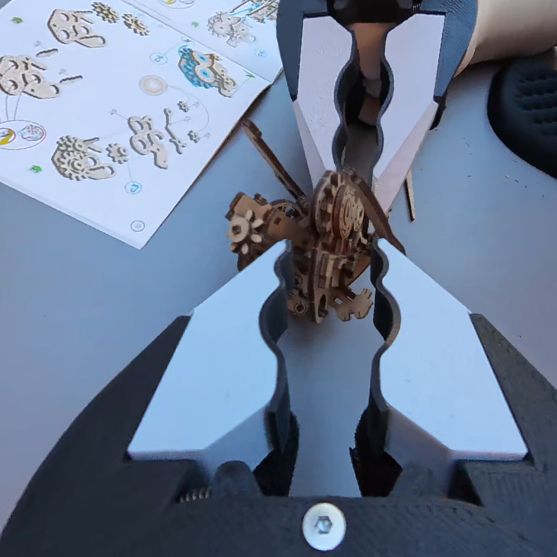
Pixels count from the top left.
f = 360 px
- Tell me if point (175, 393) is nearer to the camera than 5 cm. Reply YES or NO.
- NO.
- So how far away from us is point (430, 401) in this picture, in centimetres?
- 6.8 cm.
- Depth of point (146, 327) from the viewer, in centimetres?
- 18.2 cm.
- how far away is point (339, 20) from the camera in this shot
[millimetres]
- 173 mm.
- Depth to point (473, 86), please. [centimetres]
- 30.7 cm.
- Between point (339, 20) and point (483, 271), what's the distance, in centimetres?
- 17.2 cm.
